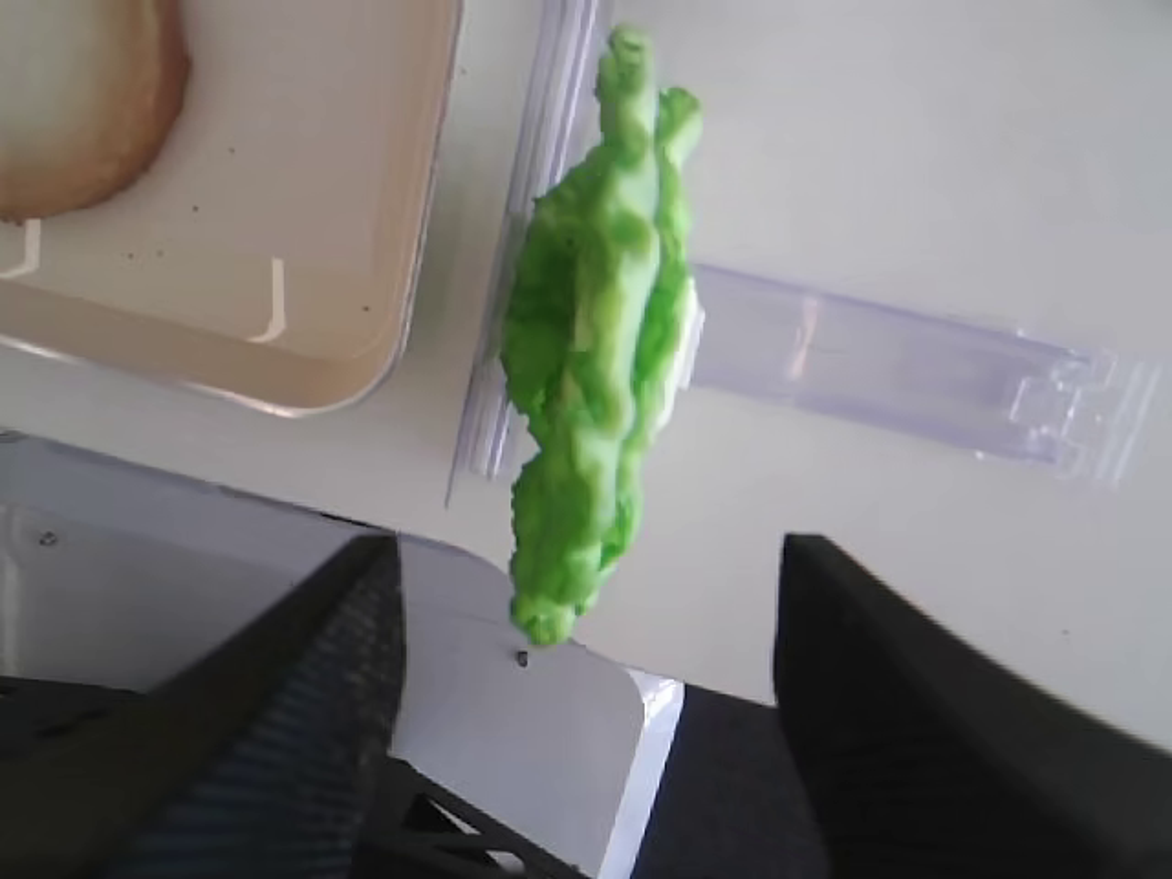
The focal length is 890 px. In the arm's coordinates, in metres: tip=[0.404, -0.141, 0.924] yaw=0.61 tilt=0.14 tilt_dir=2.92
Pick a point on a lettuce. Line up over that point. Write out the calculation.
Lettuce: pixel (597, 396)
Going straight down, the gripper lands at: (597, 547)
Error right in the picture ≈ 0.000 m
Error up in the picture ≈ 0.024 m
Picture right, in the arm's axes = (cos(yaw), sin(yaw)) = (cos(0.61), sin(0.61)) = (0.820, 0.573)
Picture up, in the arm's axes = (-sin(yaw), cos(yaw)) = (-0.573, 0.820)
Move = error right * picture right + error up * picture up = 0.000 * (0.820, 0.573) + 0.024 * (-0.573, 0.820) = (-0.014, 0.020) m
Goal = tip + move = (0.404, -0.141) + (-0.014, 0.020) = (0.390, -0.121) m
Distance to move = sqrt((-0.014)^2 + 0.020^2) = 0.024 m
Lined up before moving (within 0.02 m)? 0.024 >= 0.02, so no
